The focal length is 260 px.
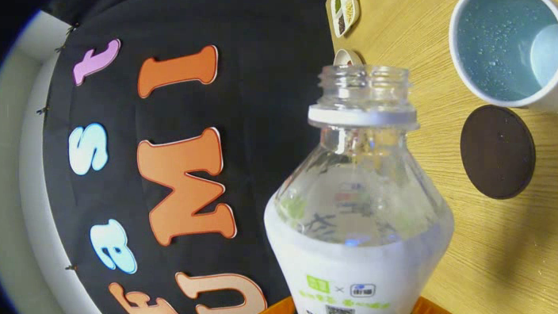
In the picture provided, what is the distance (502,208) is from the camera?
0.191m

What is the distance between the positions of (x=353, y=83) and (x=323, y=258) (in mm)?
58

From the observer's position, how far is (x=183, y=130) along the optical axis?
759 millimetres

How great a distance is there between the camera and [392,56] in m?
0.370

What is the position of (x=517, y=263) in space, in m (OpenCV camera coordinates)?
(0.241, 0.125, 0.161)

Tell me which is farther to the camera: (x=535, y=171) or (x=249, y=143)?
(x=249, y=143)

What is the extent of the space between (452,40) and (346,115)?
0.128 meters

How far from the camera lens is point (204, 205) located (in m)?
0.743

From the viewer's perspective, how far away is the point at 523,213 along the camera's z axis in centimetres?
16.0

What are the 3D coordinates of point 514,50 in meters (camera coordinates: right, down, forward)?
(0.167, -0.106, 0.121)

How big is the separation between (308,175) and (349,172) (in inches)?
0.53

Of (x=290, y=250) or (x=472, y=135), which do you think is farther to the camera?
(x=472, y=135)

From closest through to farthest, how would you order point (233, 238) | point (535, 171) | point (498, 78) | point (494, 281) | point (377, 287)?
point (377, 287) < point (498, 78) < point (535, 171) < point (494, 281) < point (233, 238)

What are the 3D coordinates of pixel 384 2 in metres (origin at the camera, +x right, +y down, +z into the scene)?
(0.153, -0.316, 0.349)

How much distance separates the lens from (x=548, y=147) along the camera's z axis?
129 millimetres

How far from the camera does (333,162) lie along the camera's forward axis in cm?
7.8

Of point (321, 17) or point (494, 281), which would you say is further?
point (321, 17)

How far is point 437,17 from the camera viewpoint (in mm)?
236

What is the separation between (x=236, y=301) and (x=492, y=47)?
3.049 ft

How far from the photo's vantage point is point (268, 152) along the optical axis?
0.737 meters

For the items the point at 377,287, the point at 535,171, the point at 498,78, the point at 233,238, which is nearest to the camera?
the point at 377,287

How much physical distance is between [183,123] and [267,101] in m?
0.267

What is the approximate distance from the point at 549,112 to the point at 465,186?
0.157 m
